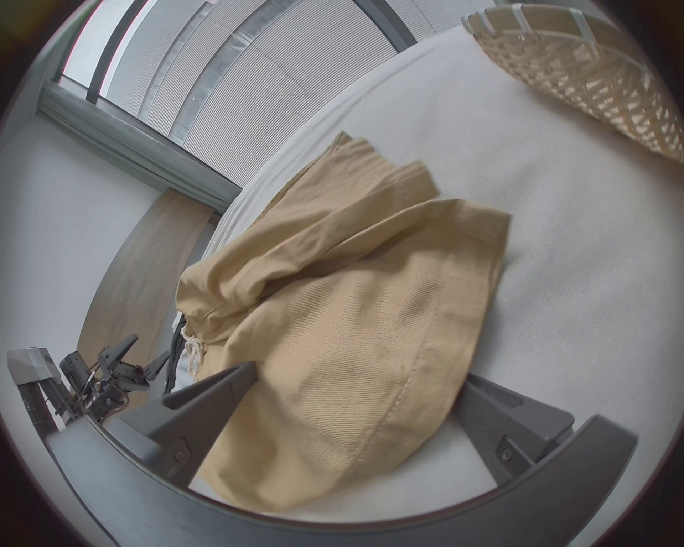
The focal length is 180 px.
the spot at pixel (232, 236) distance from lens: 494 millimetres
the spot at pixel (265, 116) compared to the spot at pixel (269, 358), nearer: The spot at pixel (269, 358)
the spot at pixel (288, 218) camera depth: 117 millimetres
viewer distance to the spot at pixel (382, 142): 162 millimetres
the spot at pixel (382, 142) to the spot at pixel (265, 116) dist: 1142 millimetres
camera-nearest of the spot at pixel (309, 150) and the spot at pixel (410, 262): The spot at pixel (410, 262)
